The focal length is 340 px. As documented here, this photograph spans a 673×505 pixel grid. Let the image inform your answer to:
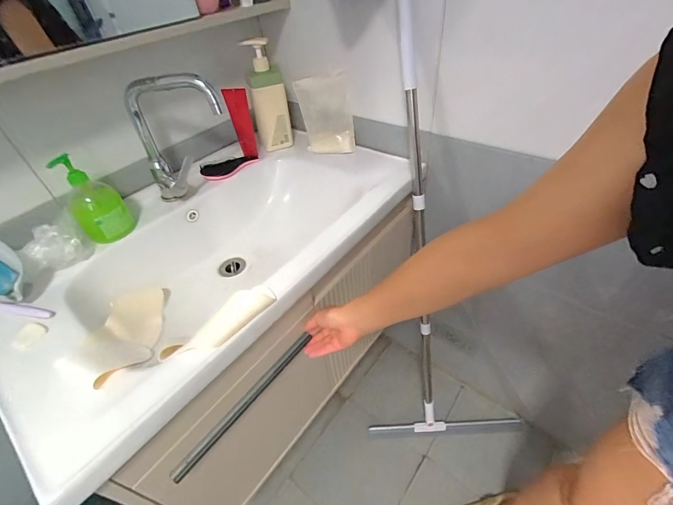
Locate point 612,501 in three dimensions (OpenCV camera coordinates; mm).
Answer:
(411, 371, 503)

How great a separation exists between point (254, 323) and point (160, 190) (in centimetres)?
41.8

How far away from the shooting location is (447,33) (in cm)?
57.9

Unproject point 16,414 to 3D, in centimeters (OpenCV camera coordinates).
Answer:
(-38.2, 19.3, 40.3)

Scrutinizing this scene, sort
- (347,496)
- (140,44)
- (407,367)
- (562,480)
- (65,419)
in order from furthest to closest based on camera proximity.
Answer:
(407,367)
(347,496)
(562,480)
(140,44)
(65,419)

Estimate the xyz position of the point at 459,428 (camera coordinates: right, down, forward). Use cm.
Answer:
(37.5, 53.6, 103.0)

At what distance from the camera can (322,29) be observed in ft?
2.657

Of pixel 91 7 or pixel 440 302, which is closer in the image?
pixel 440 302

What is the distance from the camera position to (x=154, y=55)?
567mm

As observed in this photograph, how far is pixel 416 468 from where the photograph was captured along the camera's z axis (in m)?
0.983

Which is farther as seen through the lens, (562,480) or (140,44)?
(562,480)

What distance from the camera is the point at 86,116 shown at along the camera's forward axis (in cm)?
60.2

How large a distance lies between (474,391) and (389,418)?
11.48 inches

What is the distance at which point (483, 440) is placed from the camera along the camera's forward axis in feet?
3.307

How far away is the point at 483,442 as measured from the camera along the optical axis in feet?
3.300

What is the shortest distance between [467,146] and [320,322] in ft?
1.460

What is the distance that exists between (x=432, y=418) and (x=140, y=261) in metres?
0.901

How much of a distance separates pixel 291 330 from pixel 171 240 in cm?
33.1

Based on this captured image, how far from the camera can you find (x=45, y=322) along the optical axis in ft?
1.642

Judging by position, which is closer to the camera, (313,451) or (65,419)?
(65,419)

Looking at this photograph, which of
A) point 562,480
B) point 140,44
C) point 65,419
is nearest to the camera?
point 65,419

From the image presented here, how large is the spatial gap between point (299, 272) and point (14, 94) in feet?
1.715

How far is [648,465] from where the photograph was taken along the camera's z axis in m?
0.449
